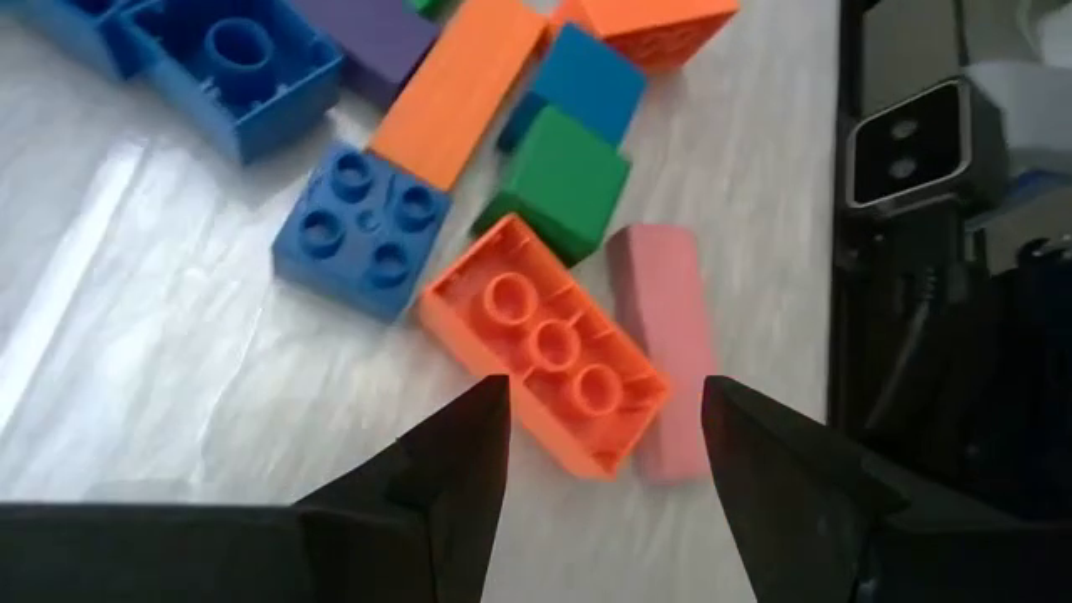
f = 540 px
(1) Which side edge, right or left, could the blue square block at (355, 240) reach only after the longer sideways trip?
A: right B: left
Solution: A
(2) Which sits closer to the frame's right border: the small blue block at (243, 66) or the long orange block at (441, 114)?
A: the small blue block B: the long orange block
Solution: B
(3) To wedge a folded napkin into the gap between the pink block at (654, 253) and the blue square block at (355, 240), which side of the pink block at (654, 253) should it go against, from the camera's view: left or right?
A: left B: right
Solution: A
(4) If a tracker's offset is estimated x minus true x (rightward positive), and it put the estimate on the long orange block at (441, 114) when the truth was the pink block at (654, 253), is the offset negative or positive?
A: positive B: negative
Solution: B
